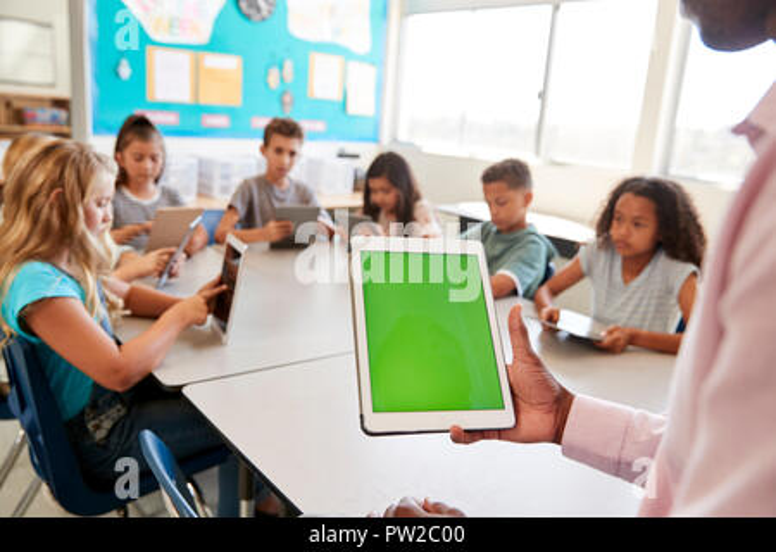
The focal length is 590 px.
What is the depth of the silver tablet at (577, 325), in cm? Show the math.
Edges: (540, 320), (599, 340)
Real size ≈ 19.6 cm
Apparent size = √((599 - 540)² + (340 - 320)²) = 62 px
Depth = focal length · real size / apparent size = 590 · 19.6 / 62 = 186.5 cm
